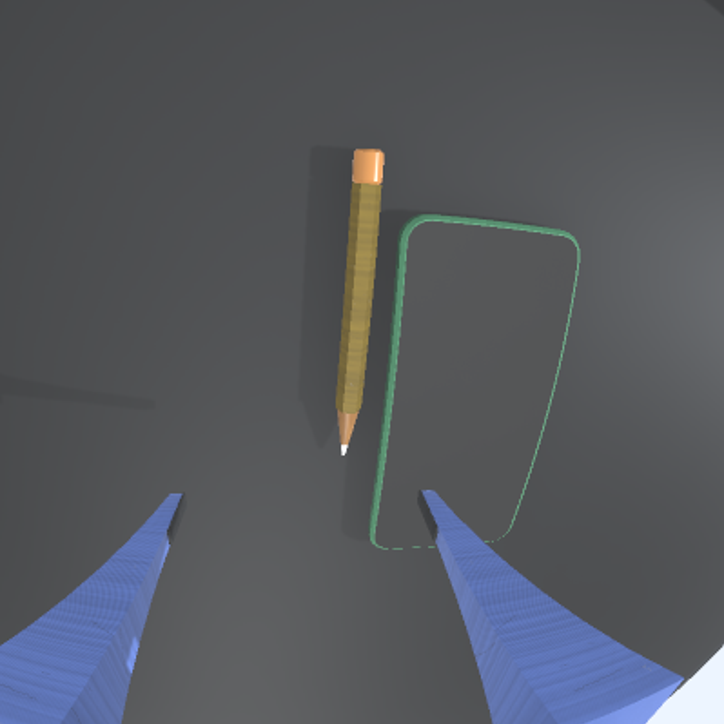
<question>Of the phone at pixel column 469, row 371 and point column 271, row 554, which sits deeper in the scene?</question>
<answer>point column 271, row 554</answer>
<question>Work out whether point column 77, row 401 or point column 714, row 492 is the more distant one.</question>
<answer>point column 714, row 492</answer>
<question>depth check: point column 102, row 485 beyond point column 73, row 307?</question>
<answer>yes</answer>
